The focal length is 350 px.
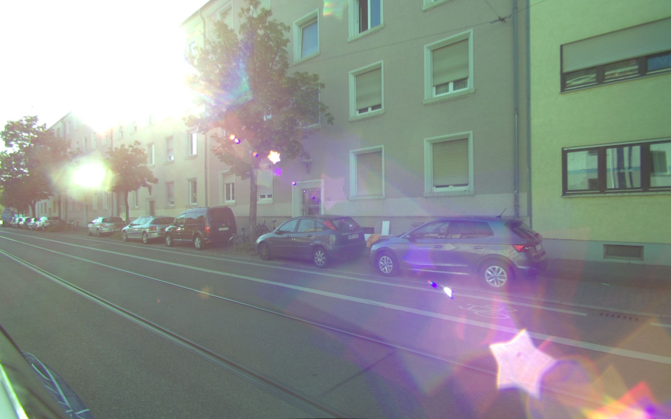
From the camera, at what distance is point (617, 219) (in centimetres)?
860

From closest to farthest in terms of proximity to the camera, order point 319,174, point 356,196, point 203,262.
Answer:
point 203,262
point 356,196
point 319,174

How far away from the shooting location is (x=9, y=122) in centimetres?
4320

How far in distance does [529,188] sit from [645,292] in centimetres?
380

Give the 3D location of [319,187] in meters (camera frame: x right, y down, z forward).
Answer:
(-0.48, -0.88, 15.42)

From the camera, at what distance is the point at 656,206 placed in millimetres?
8121

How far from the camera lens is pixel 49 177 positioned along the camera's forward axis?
35368mm

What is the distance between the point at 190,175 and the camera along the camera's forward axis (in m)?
23.0

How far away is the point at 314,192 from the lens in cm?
1591

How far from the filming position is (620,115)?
854 cm

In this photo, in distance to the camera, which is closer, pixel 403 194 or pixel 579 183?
pixel 579 183

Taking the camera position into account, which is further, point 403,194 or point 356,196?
point 356,196

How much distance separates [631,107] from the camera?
8.42 m

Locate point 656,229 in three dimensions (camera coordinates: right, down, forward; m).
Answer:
(7.62, 0.48, 8.14)

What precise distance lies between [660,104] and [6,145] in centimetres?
5881

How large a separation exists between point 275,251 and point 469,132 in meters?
7.20

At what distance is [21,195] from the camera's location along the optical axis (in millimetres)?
41427

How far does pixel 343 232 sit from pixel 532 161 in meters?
5.68

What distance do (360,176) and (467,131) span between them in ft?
14.7

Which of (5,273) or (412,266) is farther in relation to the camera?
(5,273)

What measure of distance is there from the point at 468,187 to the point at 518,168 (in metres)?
1.86

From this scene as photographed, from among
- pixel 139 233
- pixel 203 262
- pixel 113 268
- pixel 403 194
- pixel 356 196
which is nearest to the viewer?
pixel 113 268

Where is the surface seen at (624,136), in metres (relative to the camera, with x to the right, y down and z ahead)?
(7.17, -1.71, 8.51)
